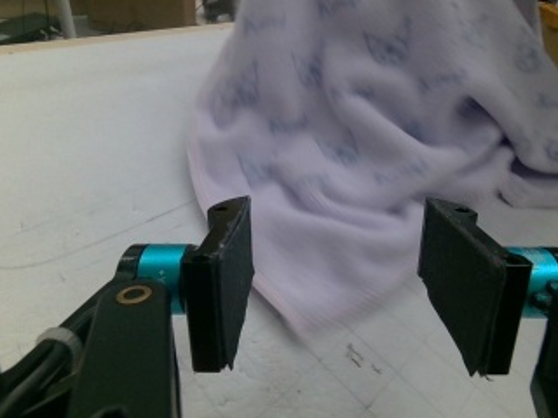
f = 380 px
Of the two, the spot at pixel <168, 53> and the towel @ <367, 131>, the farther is the spot at pixel <168, 53>.
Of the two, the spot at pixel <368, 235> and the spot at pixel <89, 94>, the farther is the spot at pixel <89, 94>.
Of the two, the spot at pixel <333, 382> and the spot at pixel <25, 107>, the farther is the spot at pixel <25, 107>.
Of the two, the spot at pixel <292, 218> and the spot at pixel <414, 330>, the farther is the spot at pixel <292, 218>.
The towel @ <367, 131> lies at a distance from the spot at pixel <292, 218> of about 7.2 centimetres.
